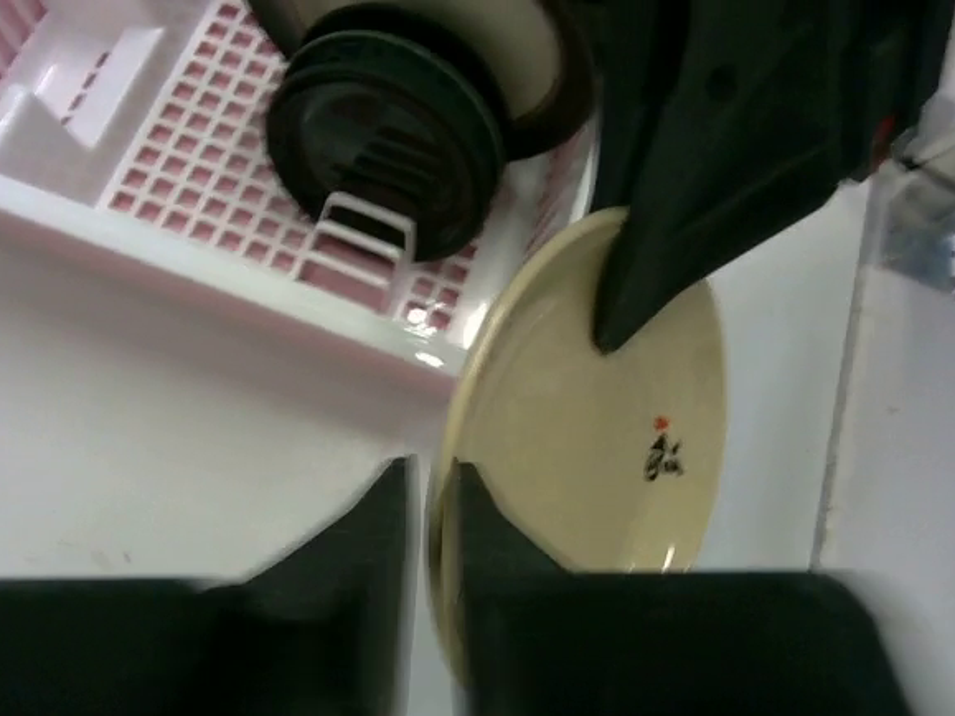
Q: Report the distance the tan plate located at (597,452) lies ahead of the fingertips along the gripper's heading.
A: approximately 3.9 cm
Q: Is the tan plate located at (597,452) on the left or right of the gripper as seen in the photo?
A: right
